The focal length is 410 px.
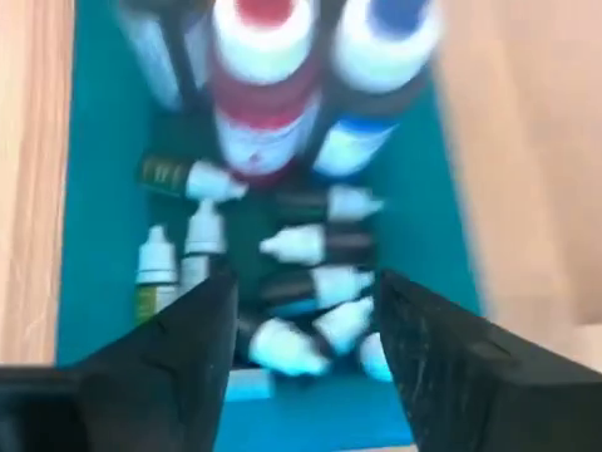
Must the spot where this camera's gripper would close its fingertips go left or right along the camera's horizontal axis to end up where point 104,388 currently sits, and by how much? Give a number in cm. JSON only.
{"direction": "left", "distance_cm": 2.2}

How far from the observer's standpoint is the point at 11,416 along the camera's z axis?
33mm

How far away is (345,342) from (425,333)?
0.277 feet

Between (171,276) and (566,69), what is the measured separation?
0.780 ft

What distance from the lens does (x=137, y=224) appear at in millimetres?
176

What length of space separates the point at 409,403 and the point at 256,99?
0.093 metres

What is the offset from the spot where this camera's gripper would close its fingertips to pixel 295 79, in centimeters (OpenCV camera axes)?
(-0.3, -6.3, 1.4)

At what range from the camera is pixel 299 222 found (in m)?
0.174

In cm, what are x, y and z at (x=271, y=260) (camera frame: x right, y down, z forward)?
(-1.3, 1.5, 17.8)

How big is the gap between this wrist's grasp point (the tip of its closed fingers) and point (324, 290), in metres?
0.055

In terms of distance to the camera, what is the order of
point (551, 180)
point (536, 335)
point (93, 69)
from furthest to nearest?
point (551, 180) > point (536, 335) > point (93, 69)

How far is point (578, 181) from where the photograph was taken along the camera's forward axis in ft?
0.699

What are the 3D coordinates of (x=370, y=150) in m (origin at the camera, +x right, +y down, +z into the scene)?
(0.026, -0.029, 0.157)

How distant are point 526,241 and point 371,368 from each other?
4.11 inches

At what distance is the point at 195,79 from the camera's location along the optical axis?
0.575 ft

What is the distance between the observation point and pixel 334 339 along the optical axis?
0.519ft

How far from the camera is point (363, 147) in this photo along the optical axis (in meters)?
0.152

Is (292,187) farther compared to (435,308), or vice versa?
(292,187)

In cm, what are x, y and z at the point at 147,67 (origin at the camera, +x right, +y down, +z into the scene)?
(-6.6, -6.9, 16.8)

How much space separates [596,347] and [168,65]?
226 mm

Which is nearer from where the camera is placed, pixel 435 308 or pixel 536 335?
pixel 435 308

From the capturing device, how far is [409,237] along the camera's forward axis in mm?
177

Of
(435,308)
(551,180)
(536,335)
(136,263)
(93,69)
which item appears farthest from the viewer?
(551,180)

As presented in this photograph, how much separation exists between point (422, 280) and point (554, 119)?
12.6cm

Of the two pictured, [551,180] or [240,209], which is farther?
[551,180]

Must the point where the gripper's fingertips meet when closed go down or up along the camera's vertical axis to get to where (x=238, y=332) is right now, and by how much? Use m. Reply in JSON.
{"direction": "down", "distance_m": 0.023}

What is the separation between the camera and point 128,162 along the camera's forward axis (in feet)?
0.578
